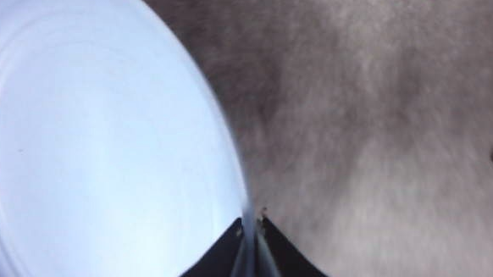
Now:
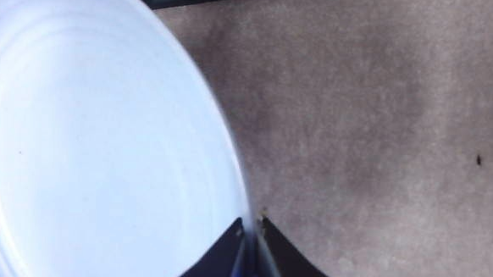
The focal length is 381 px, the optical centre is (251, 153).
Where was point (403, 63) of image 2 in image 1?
[394, 15]
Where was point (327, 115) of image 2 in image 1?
[289, 92]
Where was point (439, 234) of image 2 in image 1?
[436, 251]
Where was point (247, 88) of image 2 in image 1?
hidden
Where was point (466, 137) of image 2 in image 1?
[478, 125]
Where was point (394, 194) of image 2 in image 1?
[378, 199]
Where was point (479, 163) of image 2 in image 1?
out of view
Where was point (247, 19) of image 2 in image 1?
out of view
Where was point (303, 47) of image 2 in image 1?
out of view
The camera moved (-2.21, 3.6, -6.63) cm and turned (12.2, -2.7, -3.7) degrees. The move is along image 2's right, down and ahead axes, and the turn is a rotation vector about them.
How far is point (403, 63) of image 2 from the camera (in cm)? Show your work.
Match in image 1: (394, 15)
Lens distortion: small
Corrected for the turn = (394, 15) rotated by (-12.2, 2.7, 3.7) degrees = (413, 109)
Parallax in y = 109 − 63 = 46 px
Pixels from centre = 109 − 153 = -44 px
Depth = (focal length × move down − pixels from centre × move ahead) / parallax = (381 × 3.6 − (-44) × (-6.63)) / 46 = (1371.6 − 291.72) / 46 = 1079.88 / 46 = 23.5 cm
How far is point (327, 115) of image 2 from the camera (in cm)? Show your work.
Match in image 1: (289, 92)
Lens distortion: small
Corrected for the turn = (289, 92) rotated by (-12.2, 2.7, 3.7) degrees = (308, 177)
Parallax in y = 177 − 115 = 62 px
Pixels from centre = 177 − 153 = 24 px
Depth = (focal length × move down − pixels from centre × move ahead) / parallax = (381 × 3.6 − 24 × (-6.63)) / 62 = (1371.6 − (-159.12)) / 62 = 1530.72 / 62 = 24.7 cm
